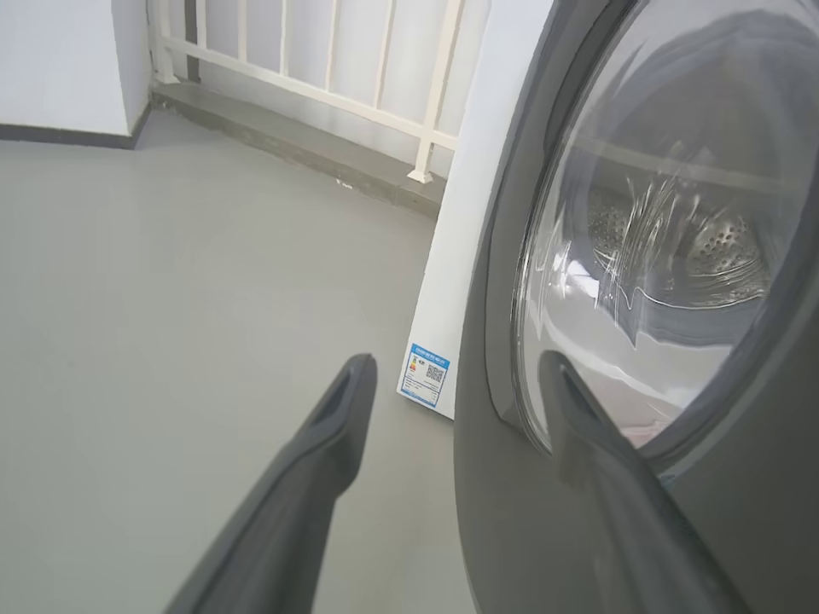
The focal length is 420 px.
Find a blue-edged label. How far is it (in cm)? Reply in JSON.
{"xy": [425, 374], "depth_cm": 69.1}
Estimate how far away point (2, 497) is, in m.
0.471
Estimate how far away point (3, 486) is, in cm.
48.0
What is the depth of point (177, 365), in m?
0.693
